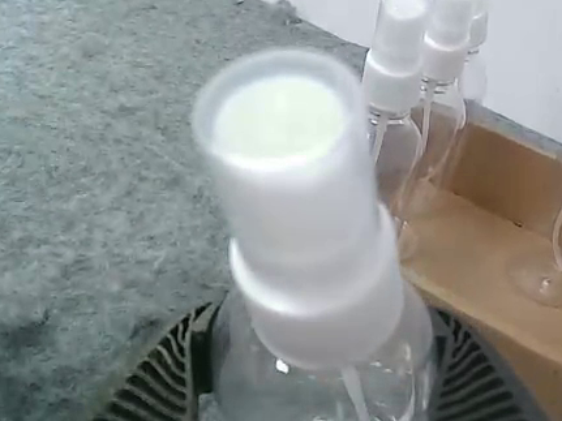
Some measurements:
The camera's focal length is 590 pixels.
distance from camera to the point at (x=119, y=314) = 28.5 cm
shallower of the point at (x=496, y=382) and the point at (x=5, y=356) = the point at (x=496, y=382)
camera depth of the point at (x=171, y=197) = 34.9 cm
the point at (x=207, y=38)/the point at (x=37, y=82) closer to camera = the point at (x=37, y=82)
the point at (x=42, y=318) distance to camera = 27.9 cm
range the point at (x=496, y=382) to the point at (x=37, y=82) = 39.6 cm
